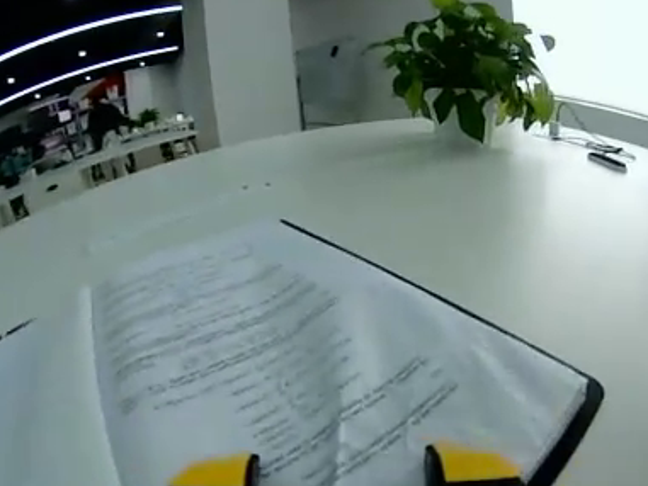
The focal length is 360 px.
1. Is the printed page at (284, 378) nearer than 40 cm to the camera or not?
Yes
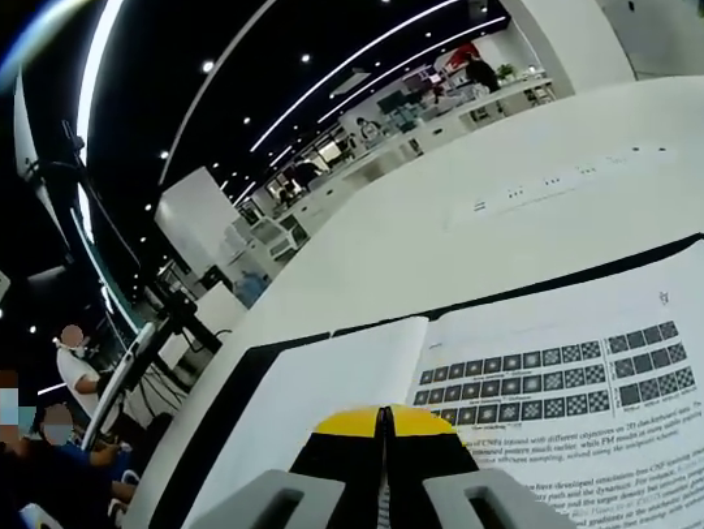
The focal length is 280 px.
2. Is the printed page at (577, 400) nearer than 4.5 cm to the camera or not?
No
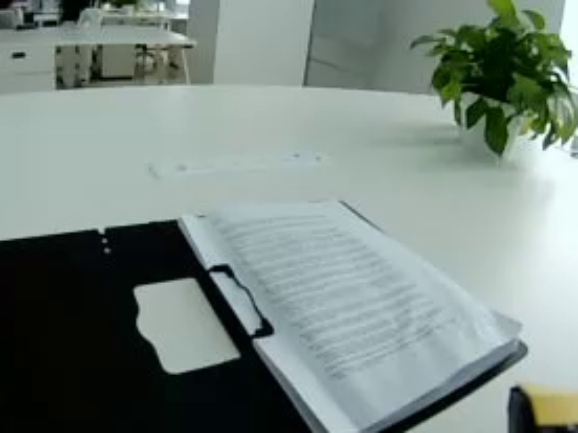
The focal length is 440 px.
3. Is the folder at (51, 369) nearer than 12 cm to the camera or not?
No
